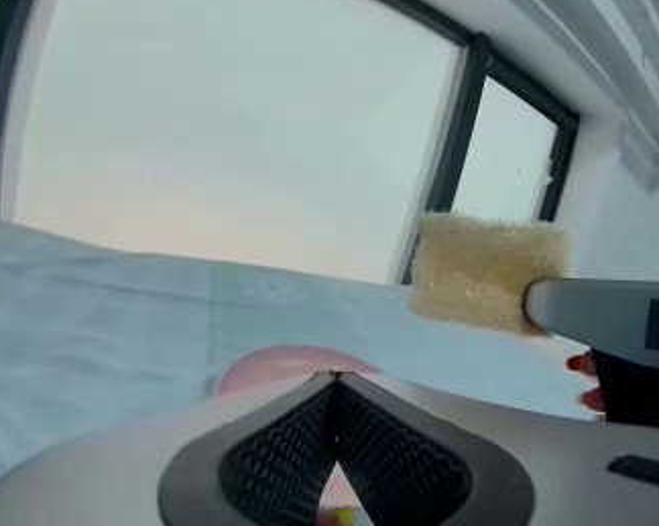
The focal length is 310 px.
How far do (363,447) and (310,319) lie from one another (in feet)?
1.71

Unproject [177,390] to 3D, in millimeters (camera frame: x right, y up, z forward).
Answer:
(-180, -157, 342)

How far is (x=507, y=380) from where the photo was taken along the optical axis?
1.781 feet

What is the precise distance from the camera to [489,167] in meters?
1.31

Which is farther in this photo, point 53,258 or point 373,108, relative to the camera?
point 373,108

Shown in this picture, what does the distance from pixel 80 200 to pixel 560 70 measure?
2.02 m

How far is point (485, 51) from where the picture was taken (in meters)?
1.03

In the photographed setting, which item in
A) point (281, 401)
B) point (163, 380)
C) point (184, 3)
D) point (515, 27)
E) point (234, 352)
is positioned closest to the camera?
point (281, 401)

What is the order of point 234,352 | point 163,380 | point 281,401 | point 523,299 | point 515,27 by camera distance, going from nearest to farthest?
point 281,401, point 523,299, point 163,380, point 234,352, point 515,27

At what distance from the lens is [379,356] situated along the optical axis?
0.55 metres

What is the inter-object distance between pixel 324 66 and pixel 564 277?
109.8 cm

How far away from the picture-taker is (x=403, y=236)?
4.280 ft

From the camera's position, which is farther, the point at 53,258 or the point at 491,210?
the point at 491,210

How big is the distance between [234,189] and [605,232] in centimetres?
185.9

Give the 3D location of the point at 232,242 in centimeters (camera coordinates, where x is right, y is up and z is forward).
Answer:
(-35.0, 6.9, 108.3)

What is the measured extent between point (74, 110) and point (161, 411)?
40.06 inches

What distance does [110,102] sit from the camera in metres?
0.78

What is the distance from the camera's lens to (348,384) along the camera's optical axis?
0.343 feet

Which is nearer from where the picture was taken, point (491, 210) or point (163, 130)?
point (163, 130)

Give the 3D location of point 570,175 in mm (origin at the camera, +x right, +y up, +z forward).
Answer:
(1398, 467, 1446)

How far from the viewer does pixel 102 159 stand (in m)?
0.84

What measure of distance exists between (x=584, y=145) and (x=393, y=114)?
123.9 centimetres

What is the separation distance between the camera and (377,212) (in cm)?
122.7
